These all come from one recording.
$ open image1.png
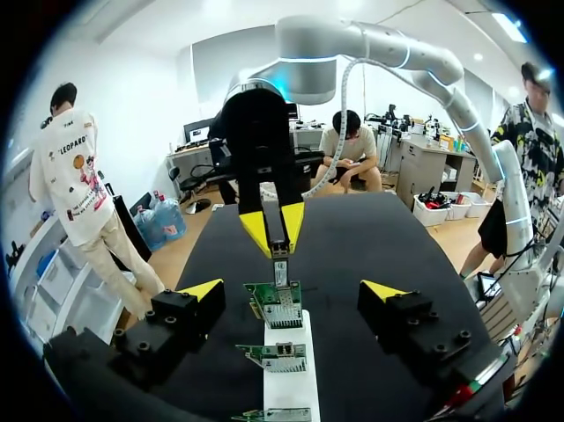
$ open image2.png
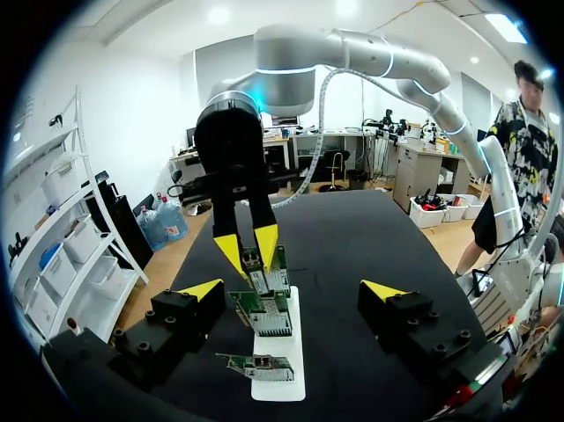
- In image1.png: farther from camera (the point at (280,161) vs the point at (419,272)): the point at (419,272)
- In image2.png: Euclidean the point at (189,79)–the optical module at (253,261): 3.58m
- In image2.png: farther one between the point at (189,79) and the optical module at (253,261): the point at (189,79)
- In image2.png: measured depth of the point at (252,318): 0.21m
